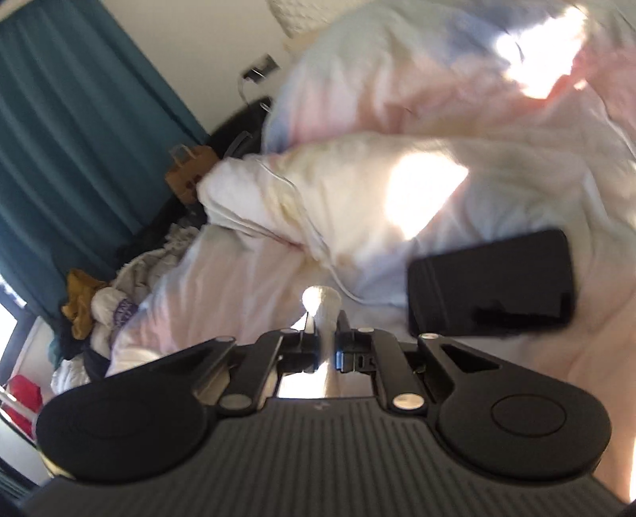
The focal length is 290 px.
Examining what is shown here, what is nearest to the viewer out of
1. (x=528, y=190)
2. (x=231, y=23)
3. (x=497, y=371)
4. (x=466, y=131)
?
(x=497, y=371)

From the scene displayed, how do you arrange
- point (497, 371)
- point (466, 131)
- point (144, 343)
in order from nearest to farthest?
point (497, 371) → point (466, 131) → point (144, 343)

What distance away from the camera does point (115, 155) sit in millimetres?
1278

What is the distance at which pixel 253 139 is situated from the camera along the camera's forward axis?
1.118 metres

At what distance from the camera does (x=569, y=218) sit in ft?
0.555

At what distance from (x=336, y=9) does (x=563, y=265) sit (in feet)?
3.318

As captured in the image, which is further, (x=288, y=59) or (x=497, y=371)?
(x=288, y=59)

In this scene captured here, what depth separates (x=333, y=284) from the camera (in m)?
0.335

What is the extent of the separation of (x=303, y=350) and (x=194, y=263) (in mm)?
447

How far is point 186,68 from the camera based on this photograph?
1.332 meters

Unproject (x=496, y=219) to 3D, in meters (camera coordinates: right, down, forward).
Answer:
(0.142, -0.019, 0.210)

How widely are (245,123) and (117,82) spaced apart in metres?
0.910

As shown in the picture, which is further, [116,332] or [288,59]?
[288,59]

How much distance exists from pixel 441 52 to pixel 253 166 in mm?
379

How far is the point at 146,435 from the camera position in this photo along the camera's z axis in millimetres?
40

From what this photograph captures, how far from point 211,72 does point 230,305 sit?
142.9 centimetres

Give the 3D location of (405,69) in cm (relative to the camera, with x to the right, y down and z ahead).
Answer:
(13.2, -27.4, 39.6)

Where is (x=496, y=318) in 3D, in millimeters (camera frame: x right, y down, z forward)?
(134, 58, 194)

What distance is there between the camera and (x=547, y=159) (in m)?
0.211

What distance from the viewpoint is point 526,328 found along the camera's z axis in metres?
0.174

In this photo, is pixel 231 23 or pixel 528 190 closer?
pixel 528 190

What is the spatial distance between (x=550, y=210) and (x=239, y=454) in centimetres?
24.9

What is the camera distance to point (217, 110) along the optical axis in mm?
1528
